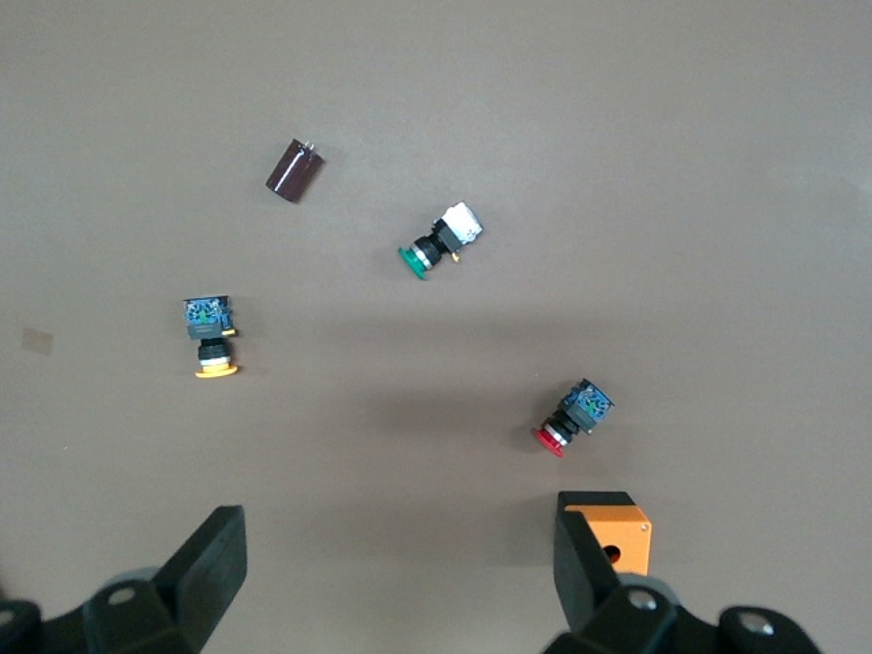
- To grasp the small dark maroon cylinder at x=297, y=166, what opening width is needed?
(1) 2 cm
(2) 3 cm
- (2) 3 cm
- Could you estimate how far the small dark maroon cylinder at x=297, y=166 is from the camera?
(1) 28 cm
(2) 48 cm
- (2) 48 cm
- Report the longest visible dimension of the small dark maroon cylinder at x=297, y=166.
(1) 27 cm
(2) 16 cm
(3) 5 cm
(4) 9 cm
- (3) 5 cm
